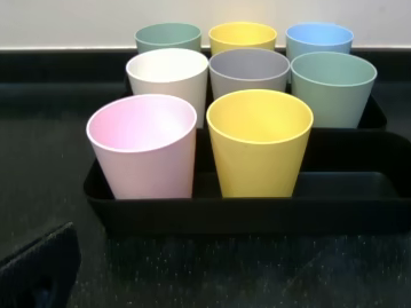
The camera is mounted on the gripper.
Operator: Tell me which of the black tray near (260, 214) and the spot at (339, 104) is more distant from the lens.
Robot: I'd go with the spot at (339, 104).
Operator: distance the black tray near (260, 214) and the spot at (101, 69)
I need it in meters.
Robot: It's about 0.322 m.
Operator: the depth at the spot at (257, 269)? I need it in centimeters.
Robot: The depth is 26.0 cm.
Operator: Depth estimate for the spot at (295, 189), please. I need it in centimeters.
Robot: Looks like 32.0 cm.
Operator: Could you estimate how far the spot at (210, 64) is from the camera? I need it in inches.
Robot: I'd say 13.1 in.
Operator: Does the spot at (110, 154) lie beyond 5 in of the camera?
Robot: Yes
